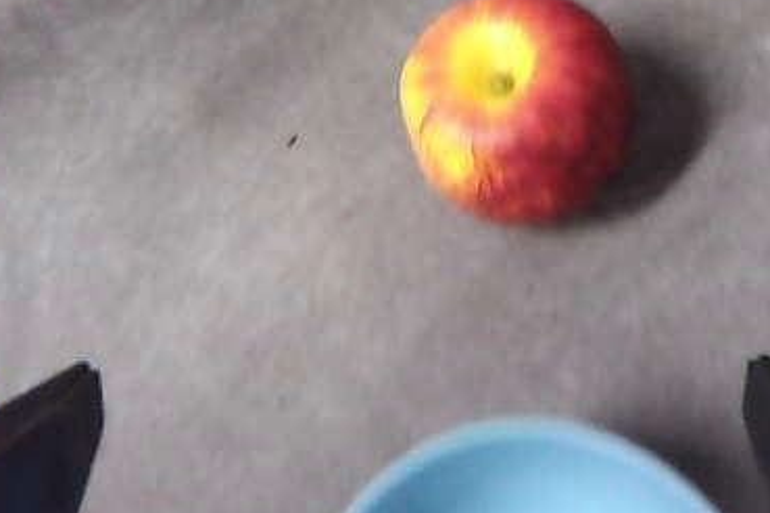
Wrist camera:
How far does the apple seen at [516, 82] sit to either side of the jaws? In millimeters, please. 27 mm right
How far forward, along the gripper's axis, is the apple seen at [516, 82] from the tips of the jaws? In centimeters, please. Around 16.5 cm
